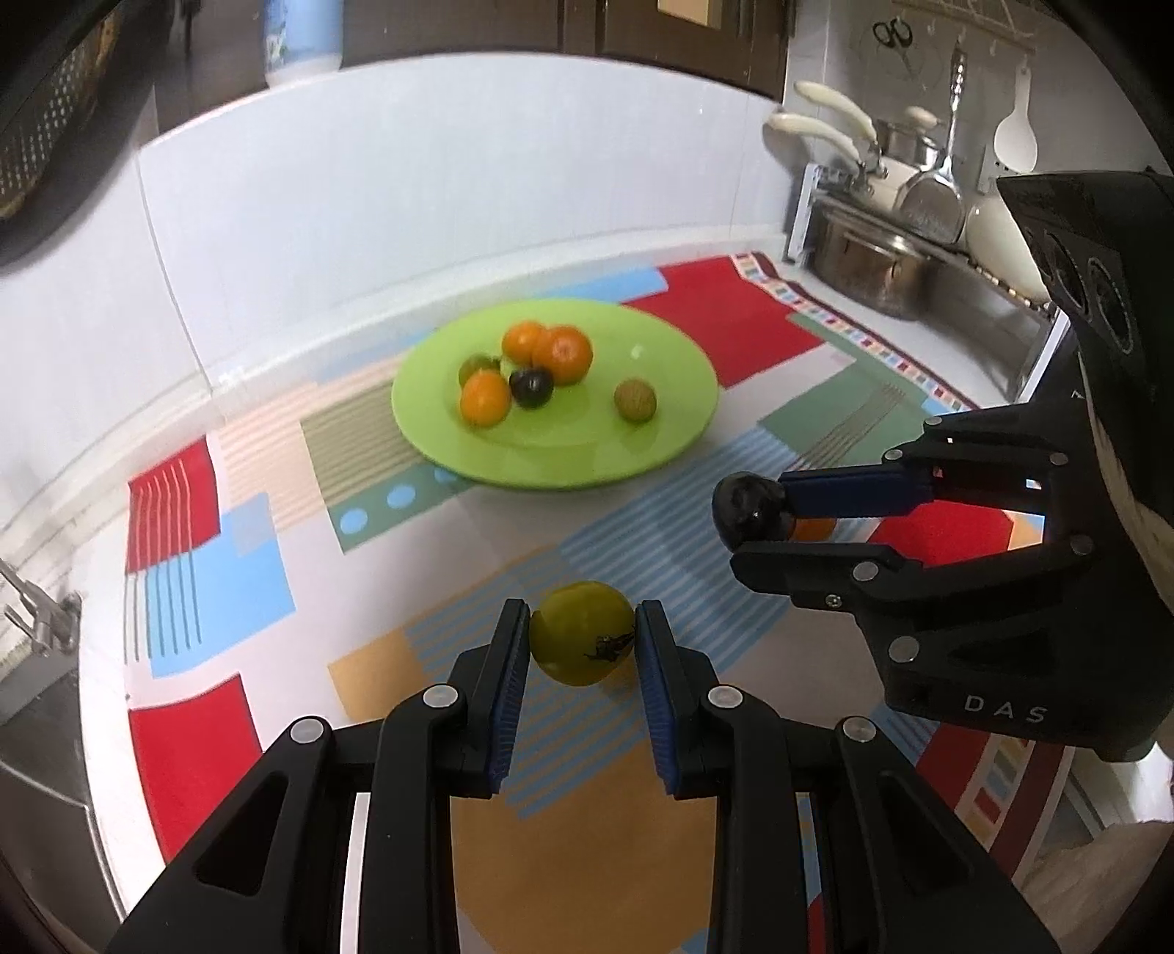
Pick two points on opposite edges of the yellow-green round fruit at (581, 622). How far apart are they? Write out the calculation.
True size ≈ 2.8 cm
Endpoints: (581, 581), (581, 687)
Size in pixels = 687 − 581 = 106 px
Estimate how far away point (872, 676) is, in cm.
17.2
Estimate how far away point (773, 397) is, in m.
0.312
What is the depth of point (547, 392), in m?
0.278
